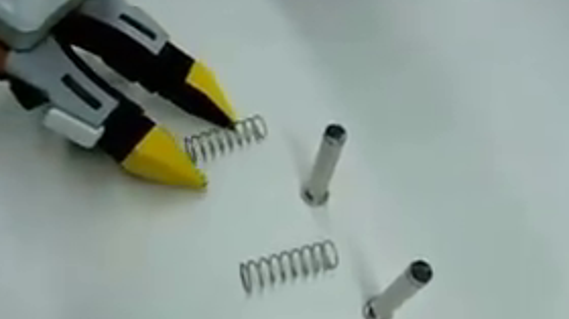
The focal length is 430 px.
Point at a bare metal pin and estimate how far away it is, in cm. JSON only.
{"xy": [332, 145], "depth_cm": 21.2}
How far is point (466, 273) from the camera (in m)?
0.233
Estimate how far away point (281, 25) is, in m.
0.352
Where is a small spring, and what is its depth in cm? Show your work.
Pixel: (309, 261)
Opposite edges: (240, 279), (338, 252)
Apparent size = sqrt((338 - 240)^2 + (279 - 252)^2) = 102 px
Real size: about 5.9 cm
Depth = focal length * real size / apparent size = 430 * 5.9 / 102 = 24.9 cm
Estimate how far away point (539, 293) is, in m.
0.225
